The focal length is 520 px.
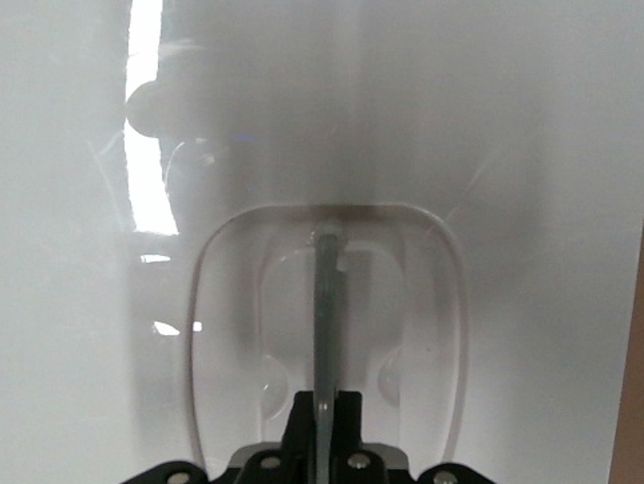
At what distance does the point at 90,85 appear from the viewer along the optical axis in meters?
0.166

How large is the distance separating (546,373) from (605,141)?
8.7 cm

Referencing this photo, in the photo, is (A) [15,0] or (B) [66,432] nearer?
(A) [15,0]

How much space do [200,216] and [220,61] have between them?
0.168ft

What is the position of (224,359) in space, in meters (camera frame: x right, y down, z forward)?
(-0.034, 0.041, 0.187)

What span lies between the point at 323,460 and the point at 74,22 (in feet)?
0.482

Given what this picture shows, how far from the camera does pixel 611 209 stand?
0.178 m

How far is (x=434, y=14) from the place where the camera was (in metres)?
0.162

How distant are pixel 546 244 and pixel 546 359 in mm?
44

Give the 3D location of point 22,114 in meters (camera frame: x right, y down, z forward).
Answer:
(-0.093, -0.039, 0.165)

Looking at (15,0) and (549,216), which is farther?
(549,216)

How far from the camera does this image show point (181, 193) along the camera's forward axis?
0.175 meters

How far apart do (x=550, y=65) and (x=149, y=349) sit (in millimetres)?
167

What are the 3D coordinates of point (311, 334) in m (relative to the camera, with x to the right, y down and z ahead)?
(-0.004, 0.032, 0.183)

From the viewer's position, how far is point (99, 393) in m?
0.184

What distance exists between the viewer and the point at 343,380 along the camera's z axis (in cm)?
18.6

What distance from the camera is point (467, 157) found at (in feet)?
0.568

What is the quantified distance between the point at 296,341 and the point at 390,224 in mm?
53

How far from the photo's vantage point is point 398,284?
0.183 metres

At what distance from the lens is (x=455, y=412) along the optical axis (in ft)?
0.638
